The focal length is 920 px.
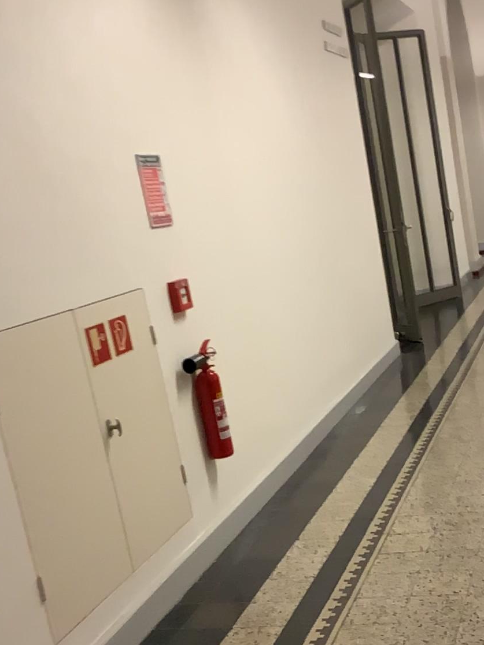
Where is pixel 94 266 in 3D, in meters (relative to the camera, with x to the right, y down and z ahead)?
(-0.55, -0.21, 3.46)

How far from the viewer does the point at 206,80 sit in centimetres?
478

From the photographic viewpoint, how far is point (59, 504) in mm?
3017

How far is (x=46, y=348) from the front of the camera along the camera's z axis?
307 centimetres

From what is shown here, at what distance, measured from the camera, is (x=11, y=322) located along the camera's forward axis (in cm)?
291

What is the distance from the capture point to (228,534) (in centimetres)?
415

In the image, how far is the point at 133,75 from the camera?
398 cm

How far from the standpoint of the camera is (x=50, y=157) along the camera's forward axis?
3.27 meters

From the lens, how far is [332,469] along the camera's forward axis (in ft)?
16.2

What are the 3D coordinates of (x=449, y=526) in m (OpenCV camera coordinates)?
(0.86, 0.85, 3.76)

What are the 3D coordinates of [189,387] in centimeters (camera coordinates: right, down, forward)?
(-23, 29, 405)

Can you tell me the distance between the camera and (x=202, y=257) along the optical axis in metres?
4.43
